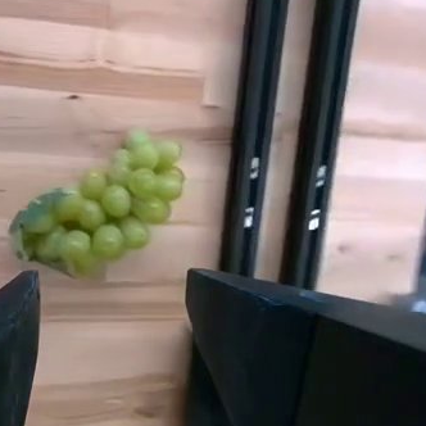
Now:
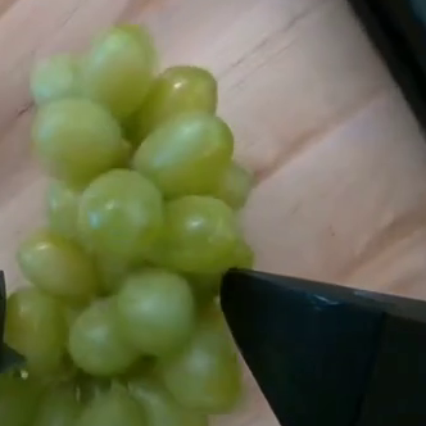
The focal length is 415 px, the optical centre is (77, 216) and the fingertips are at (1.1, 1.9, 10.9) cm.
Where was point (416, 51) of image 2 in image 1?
[232, 220]
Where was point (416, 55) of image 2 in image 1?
[231, 221]
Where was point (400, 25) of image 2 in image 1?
[233, 208]
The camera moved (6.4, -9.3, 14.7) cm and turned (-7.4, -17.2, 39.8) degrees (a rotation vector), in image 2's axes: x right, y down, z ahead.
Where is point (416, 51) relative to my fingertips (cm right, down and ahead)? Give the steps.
Match in image 1: (232, 220)
Lens distortion: small
Without the rotation = (232, 220) rotated by (7.4, 17.2, -39.8) degrees = (330, -2)
Disparity in x = 330 - 416 = -86 px
Pixels from centre = 330 - 77 = 253 px
Depth = (focal length * move right - pixels from centre * move ahead) / disparity = (415 * 6.4 - 253 * 14.7) / (-86) = (2656 - 3719.1) / (-86) = -1063.1 / (-86) = 12.4 cm
Right of the camera: about 10.3 cm
Down from the camera: about -4.9 cm
From the fingertips = (right, down, depth) - fingertips = (10.3, -4.9, 12.4) - (1.1, 1.9, 10.9) = (9.2, -6.8, 1.5) cm
Is that point where the fingertips would close? no
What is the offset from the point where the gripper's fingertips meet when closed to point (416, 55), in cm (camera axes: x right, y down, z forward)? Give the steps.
Match in image 1: (231, 221)
Lens distortion: small
Without the rotation = (231, 221) rotated by (7.4, 17.2, -39.8) degrees = (329, 0)
Disparity in x = 329 - 416 = -87 px
Pixels from centre = 329 - 77 = 252 px
Depth = (focal length * move right - pixels from centre * move ahead) / disparity = (415 * 6.4 - 252 * 14.7) / (-87) = (2656 - 3704.4) / (-87) = -1048.4 / (-87) = 12.1 cm
Right of the camera = (x - centre x) * depth / focal length = (416 - 77) * 12.1 / 415 = 9.9 cm
Down from the camera = (y - centre y) * depth / focal length = (55 - 216) * 12.1 / 415 = -4.7 cm
From the fingertips = (right, down, depth) - fingertips = (9.9, -4.7, 12.1) - (1.1, 1.9, 10.9) = (8.8, -6.6, 1.2) cm
Is that point where the fingertips would close? no
